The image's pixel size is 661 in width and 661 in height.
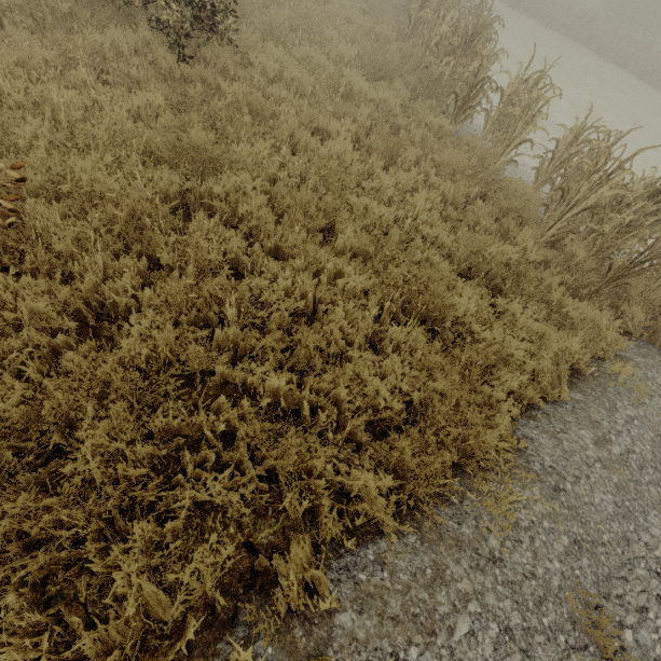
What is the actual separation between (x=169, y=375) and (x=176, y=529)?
127cm

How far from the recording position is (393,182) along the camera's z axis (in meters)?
5.39

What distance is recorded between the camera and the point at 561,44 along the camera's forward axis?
26.7 metres

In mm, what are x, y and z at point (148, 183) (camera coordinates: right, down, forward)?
(-2114, -1705, 3985)

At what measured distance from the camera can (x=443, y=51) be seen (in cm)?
811

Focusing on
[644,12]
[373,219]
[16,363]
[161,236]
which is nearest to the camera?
[16,363]

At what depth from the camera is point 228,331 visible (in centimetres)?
319

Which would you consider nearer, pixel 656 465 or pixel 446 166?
pixel 656 465

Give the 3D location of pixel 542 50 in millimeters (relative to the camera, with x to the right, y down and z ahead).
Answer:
(14430, -19064, 23399)

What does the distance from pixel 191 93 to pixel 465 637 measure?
6.74m

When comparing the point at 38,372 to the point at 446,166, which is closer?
the point at 38,372

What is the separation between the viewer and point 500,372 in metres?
4.06

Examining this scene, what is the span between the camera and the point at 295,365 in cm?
345

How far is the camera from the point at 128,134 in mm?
4233

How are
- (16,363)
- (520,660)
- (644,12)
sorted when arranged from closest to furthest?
(520,660) → (16,363) → (644,12)

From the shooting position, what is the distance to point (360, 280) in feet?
13.0

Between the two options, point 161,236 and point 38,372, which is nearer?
point 38,372

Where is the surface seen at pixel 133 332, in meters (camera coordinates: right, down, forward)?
(-1.59, 0.01, 2.78)

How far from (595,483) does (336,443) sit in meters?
2.43

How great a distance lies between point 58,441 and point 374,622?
2.40 metres

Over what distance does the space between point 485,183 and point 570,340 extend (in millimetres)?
3589

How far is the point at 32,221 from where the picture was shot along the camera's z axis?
3268mm

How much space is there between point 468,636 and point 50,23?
9091 mm
